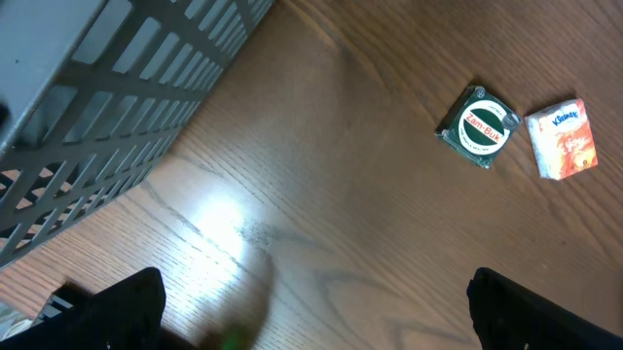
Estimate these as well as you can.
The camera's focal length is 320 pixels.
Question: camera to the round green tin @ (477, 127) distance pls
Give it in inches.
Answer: 12.8 inches

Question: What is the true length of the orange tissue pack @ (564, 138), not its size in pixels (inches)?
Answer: 3.1 inches

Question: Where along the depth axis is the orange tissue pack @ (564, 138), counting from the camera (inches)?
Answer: 12.7 inches

